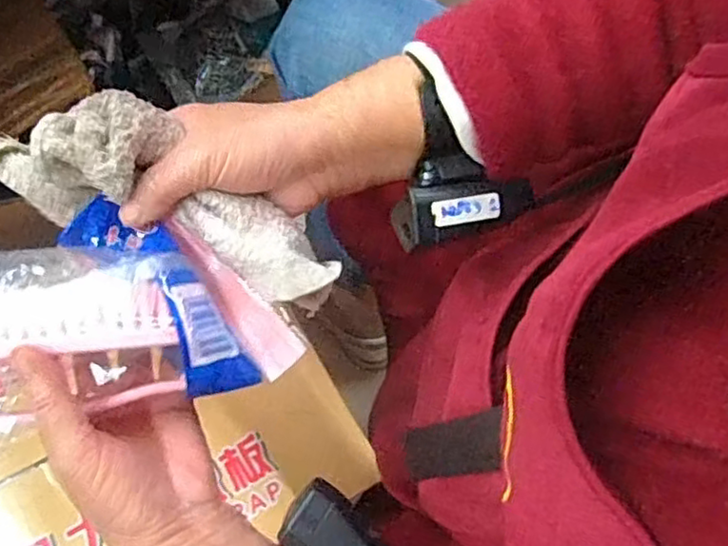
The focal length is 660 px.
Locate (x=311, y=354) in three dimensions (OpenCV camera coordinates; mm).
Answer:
(-47, 72, 577)

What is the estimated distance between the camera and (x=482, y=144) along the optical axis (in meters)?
0.351

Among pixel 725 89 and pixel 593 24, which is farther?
pixel 593 24

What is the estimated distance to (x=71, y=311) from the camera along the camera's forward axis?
0.983 feet

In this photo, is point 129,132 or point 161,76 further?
point 161,76

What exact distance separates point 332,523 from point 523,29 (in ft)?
0.815

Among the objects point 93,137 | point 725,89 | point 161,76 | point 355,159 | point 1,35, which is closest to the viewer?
point 725,89

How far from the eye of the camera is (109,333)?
297mm

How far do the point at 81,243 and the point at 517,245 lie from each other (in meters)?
0.245

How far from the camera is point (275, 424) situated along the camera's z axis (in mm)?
555

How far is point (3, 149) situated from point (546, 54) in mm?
273

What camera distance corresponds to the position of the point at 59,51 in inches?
21.08

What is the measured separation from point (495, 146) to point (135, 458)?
23.8 centimetres

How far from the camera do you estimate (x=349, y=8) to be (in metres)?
0.488

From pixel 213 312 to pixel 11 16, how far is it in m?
0.391

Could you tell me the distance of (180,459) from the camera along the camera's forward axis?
0.322 m

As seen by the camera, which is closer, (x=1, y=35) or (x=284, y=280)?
(x=284, y=280)

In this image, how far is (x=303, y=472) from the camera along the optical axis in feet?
1.799

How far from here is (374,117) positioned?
0.336 metres

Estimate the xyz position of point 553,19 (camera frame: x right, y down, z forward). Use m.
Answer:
(0.087, -0.119, 0.326)

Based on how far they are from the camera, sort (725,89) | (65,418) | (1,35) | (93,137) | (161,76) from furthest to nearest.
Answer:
(161,76)
(1,35)
(93,137)
(65,418)
(725,89)

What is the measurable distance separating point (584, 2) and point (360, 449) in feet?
1.236

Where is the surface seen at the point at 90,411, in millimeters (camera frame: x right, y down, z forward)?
(-132, 67, 304)
